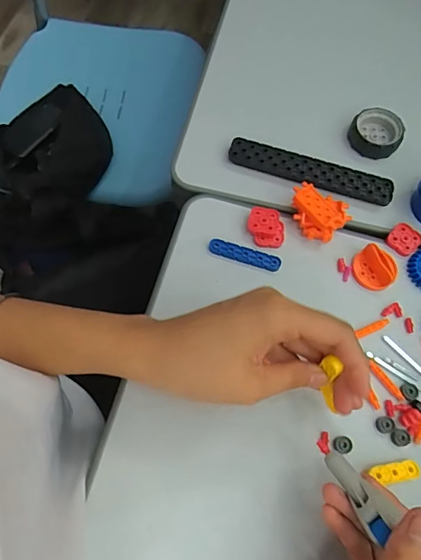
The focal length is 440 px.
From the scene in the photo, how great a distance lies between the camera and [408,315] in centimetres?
36.2

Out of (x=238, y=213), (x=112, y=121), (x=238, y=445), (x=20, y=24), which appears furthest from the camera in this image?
(x=20, y=24)

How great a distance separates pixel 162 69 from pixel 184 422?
2.332ft

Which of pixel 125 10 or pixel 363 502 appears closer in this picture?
pixel 363 502

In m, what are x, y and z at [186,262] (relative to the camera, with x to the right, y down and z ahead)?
(-0.021, -0.015, 0.372)

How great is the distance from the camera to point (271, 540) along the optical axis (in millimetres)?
293

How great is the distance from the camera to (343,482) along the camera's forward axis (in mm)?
263

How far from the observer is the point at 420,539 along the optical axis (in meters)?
0.22

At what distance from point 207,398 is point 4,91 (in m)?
0.89

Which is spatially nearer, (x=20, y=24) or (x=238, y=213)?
(x=238, y=213)

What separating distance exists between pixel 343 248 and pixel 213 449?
19.9 cm

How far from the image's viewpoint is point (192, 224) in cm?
38.3

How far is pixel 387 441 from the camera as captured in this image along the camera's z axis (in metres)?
0.33

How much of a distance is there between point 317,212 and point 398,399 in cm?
16.2

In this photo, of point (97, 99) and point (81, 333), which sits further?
point (97, 99)

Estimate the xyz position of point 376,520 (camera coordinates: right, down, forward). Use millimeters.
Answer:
(91, 133, 242)

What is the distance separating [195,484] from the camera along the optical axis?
306mm

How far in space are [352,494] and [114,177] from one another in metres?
0.66

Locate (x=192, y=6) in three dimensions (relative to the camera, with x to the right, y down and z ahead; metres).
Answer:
(-0.061, -0.936, 1.505)

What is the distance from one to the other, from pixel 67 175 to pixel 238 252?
17.33 inches

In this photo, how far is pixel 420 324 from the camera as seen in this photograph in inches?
14.13

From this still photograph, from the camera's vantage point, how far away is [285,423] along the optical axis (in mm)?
323

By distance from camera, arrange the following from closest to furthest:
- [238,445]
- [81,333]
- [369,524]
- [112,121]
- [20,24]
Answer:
[369,524]
[81,333]
[238,445]
[112,121]
[20,24]
